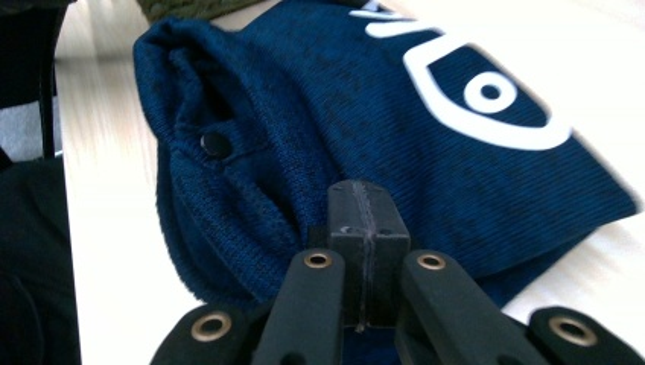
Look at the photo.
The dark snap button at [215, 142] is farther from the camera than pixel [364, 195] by 2.2 centimeters.
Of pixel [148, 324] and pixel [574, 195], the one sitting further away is pixel [148, 324].
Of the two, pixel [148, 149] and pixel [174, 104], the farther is pixel [148, 149].
